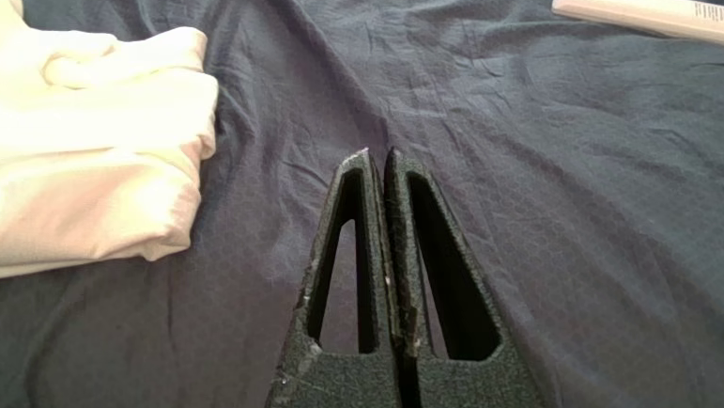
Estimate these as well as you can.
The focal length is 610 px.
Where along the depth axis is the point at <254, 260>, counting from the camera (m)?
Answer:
0.349 m
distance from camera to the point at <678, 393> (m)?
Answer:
0.317 m
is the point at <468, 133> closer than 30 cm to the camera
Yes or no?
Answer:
No
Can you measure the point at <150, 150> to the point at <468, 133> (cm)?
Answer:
21.9 cm
